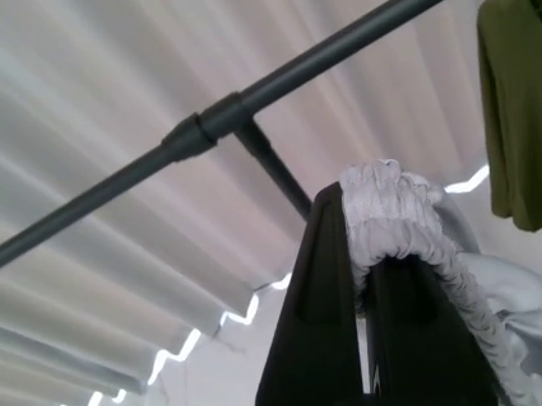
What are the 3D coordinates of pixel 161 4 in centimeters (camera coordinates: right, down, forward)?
(-23.5, -43.3, 92.0)

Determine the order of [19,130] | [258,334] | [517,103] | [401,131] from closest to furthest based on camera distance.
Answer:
[517,103] < [19,130] < [401,131] < [258,334]

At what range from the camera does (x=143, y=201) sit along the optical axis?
4.148 feet

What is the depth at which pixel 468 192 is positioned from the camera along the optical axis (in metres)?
1.484

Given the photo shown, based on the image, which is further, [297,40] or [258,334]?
[258,334]

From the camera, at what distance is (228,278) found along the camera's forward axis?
156.4cm

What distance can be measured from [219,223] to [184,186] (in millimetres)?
189

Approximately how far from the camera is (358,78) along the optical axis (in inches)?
44.62

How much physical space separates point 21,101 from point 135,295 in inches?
29.61

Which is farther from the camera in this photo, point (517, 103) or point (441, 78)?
point (441, 78)

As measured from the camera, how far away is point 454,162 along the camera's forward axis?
1418 millimetres

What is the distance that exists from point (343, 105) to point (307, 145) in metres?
0.165

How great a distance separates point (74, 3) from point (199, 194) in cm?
58.6

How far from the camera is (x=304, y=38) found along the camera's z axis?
1041 millimetres

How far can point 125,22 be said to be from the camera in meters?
0.929

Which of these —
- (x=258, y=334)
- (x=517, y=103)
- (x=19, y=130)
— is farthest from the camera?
(x=258, y=334)

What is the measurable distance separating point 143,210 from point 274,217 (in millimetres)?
414

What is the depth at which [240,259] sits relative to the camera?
4.951ft

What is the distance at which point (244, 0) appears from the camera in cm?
94.6

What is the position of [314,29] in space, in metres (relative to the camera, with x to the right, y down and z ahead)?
(0.112, -0.437, 1.031)

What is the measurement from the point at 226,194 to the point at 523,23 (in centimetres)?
97.7

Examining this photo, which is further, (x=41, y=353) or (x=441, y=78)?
(x=41, y=353)

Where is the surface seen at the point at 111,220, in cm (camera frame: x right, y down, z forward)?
(-46.9, 5.4, 127.4)
